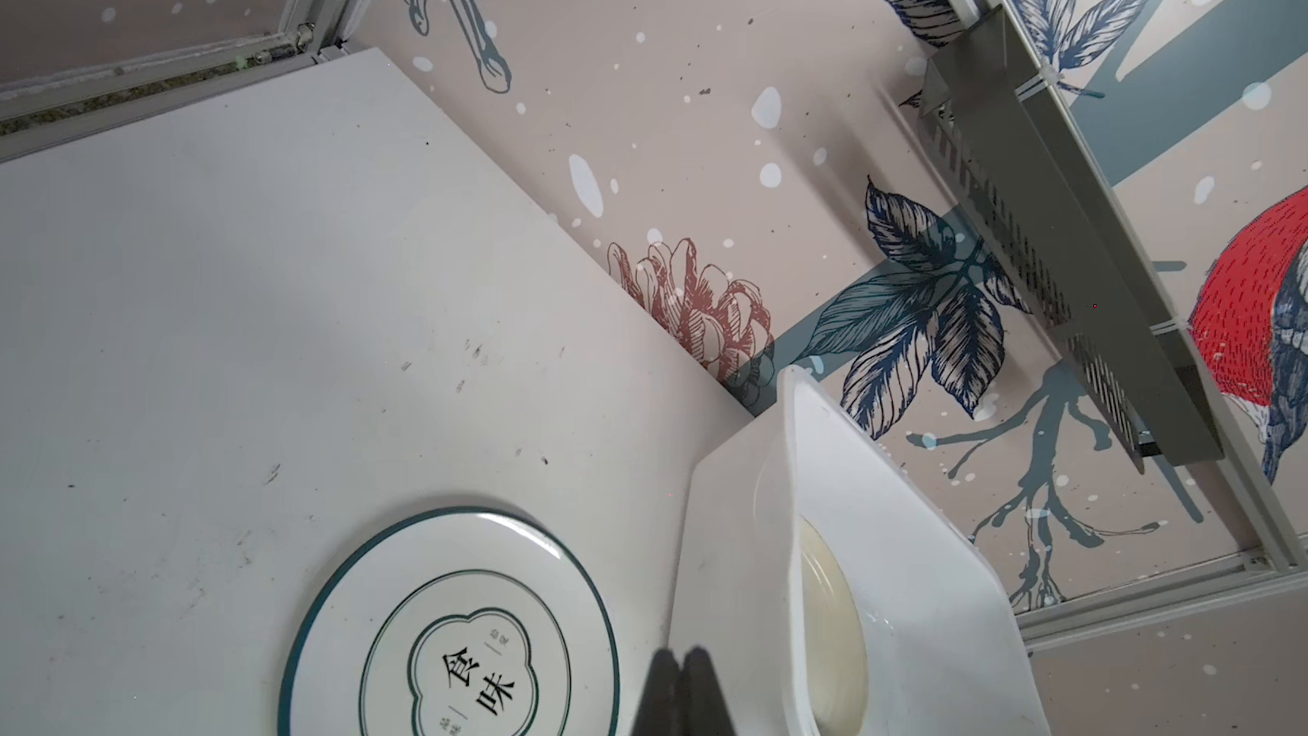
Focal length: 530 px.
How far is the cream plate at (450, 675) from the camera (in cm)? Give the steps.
Actual size: about 20.0 cm
Edges: (283, 681), (618, 681)
Apparent size = 618 - 283 = 335 px
Distance from the camera = focal length * actual size / apparent size = 530 * 20.0 / 335 = 31.6 cm
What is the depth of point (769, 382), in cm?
69.9
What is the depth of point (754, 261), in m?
0.609
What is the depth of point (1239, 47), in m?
0.441
